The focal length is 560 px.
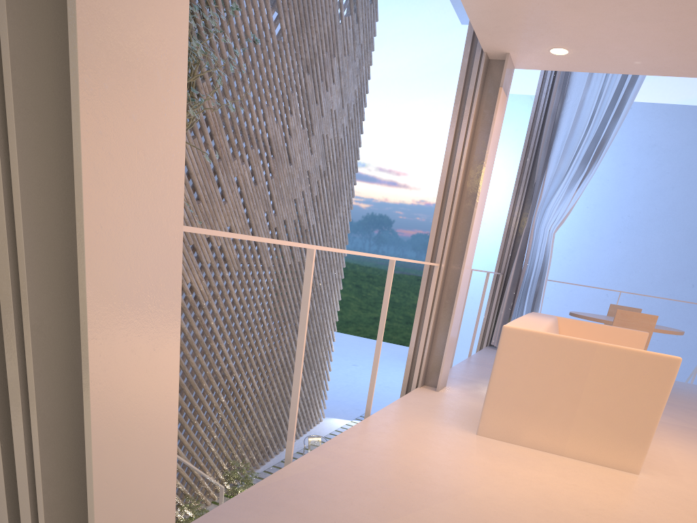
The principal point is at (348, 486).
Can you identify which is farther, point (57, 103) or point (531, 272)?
point (531, 272)

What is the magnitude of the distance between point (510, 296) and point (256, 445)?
2446mm

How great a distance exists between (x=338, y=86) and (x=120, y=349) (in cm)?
512

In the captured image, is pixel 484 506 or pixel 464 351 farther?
pixel 464 351

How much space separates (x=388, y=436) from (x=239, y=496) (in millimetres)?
642

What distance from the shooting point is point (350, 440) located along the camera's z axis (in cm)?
157

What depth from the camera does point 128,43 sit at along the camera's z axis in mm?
520

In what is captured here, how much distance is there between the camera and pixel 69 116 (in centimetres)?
57

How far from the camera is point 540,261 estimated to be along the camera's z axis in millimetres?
3698

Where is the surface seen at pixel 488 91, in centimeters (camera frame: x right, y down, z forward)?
(50, -141, 199)

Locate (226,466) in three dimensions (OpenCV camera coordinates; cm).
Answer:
(-93, -16, 428)

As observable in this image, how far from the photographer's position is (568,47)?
1759mm

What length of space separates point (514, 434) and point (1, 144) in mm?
1510

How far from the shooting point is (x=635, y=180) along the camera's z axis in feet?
27.6

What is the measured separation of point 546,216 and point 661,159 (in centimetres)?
643

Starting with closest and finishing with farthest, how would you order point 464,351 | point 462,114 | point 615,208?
point 462,114 < point 615,208 < point 464,351

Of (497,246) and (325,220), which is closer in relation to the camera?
(325,220)

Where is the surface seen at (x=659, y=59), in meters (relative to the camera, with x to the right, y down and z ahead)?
(0.97, -1.33, 1.74)

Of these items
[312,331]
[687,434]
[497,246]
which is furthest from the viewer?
[497,246]

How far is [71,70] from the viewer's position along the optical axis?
19.1 inches

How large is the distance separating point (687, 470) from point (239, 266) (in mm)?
2997

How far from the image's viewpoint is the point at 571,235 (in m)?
8.95

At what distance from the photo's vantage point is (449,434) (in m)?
1.77
